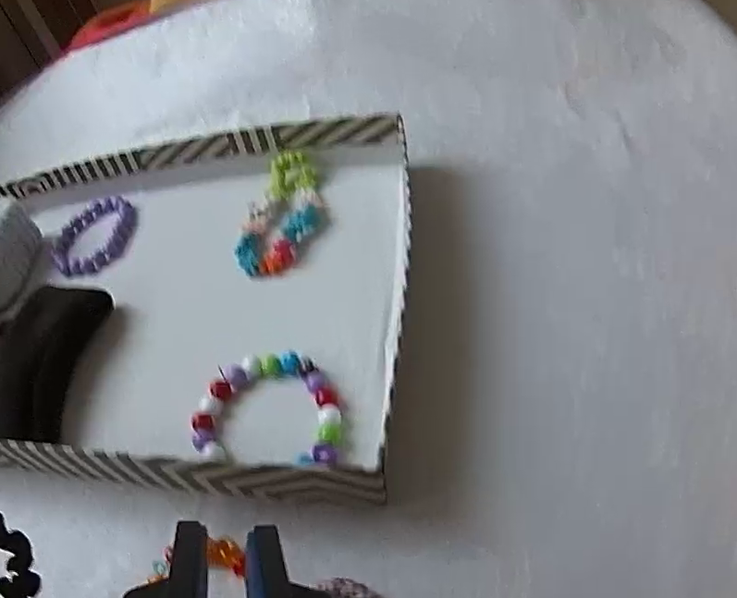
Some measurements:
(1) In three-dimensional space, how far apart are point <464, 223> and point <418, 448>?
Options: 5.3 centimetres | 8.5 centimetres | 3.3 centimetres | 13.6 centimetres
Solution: 13.6 centimetres
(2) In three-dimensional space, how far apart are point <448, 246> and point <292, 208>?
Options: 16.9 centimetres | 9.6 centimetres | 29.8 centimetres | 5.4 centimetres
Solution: 9.6 centimetres
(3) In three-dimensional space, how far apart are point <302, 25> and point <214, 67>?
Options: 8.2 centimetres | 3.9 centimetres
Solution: 8.2 centimetres
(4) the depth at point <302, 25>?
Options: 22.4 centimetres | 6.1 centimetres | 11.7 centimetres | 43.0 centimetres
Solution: 43.0 centimetres
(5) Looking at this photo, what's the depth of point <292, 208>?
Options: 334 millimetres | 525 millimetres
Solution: 334 millimetres
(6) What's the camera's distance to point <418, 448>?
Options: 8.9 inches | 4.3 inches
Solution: 8.9 inches
